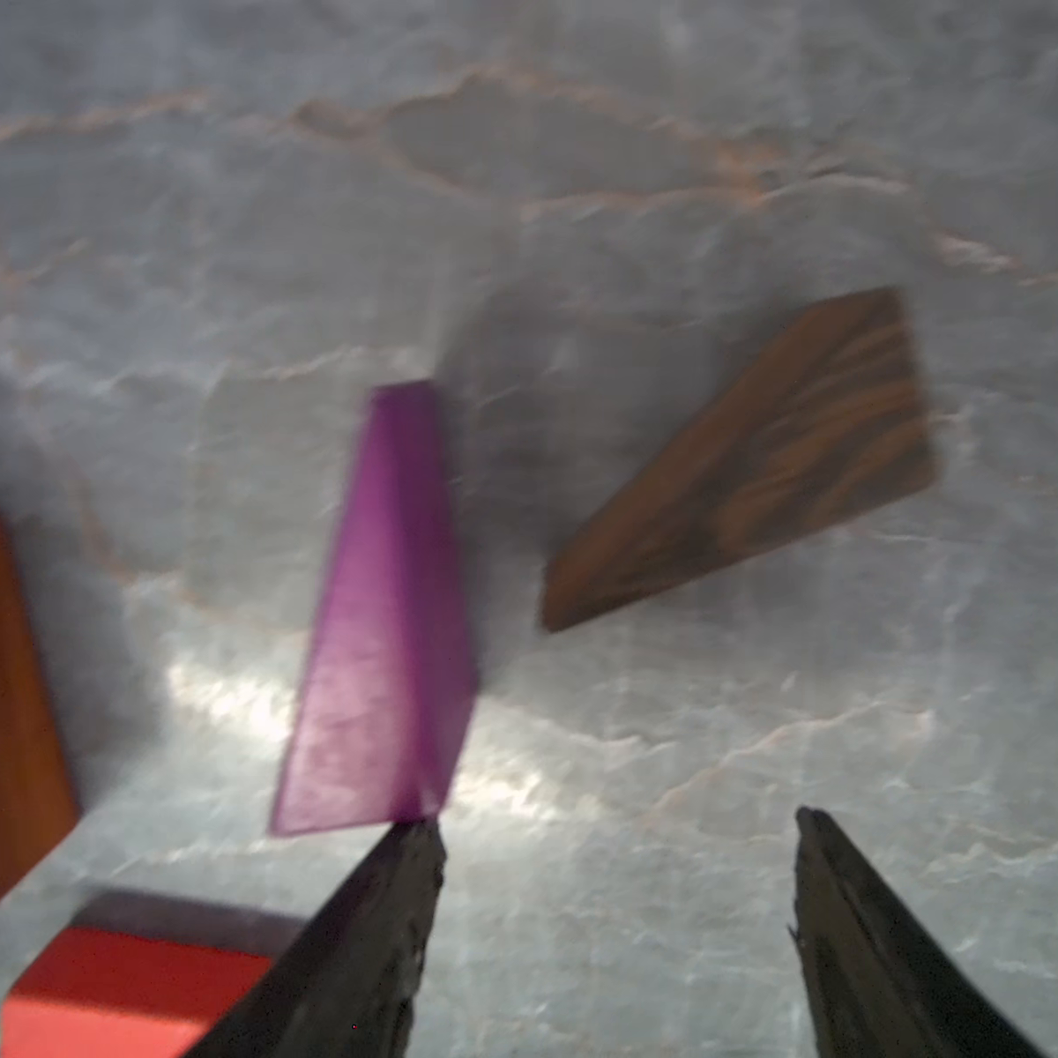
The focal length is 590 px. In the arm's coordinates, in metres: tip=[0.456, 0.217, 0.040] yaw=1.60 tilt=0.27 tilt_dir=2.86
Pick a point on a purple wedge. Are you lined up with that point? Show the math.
Purple wedge: pixel (389, 674)
Where the gripper would land: (596, 758)
Gap right in the image ≈ -0.031 m
Gap up in the image ≈ 0.032 m
Image right, in the arm's axes = (cos(yaw), sin(yaw)) = (cos(1.60), sin(1.60)) = (-0.029, 1.000)
Image up, in the arm's axes = (-sin(yaw), cos(yaw)) = (-1.000, -0.029)
Move = gap right × image right + gap up × image up = -0.031 × (-0.029, 1.000) + 0.032 × (-1.000, -0.029) = (-0.031, -0.032) m
Target = tip + move = (0.456, 0.217) + (-0.031, -0.032) = (0.425, 0.185) m
Length of the move = √((-0.031)² + (-0.032)²) = 0.045 m
Lined up (within 0.02 m)? 0.045 ≥ 0.02, so no
